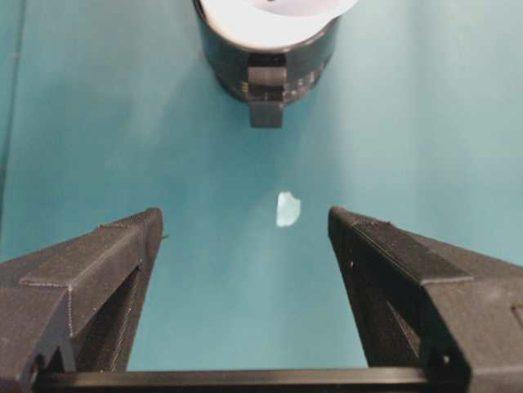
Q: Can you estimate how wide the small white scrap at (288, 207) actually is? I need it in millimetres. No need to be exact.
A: 12 millimeters
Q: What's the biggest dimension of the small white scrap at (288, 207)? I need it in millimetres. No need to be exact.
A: 18 millimeters
